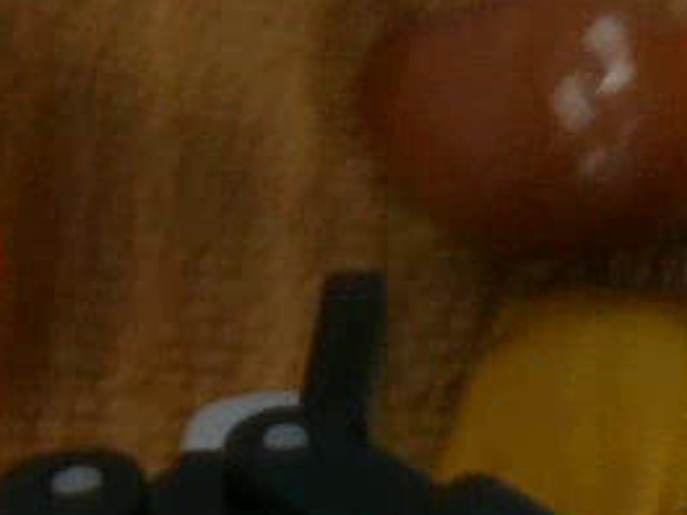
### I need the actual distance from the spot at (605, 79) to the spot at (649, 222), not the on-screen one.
3.6 cm

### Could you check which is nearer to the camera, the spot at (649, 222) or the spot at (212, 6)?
The spot at (649, 222)

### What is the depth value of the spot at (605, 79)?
29.0 cm

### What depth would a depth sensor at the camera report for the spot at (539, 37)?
29.0 cm

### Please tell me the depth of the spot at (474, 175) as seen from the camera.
30.1 cm

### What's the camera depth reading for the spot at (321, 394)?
14.7 cm

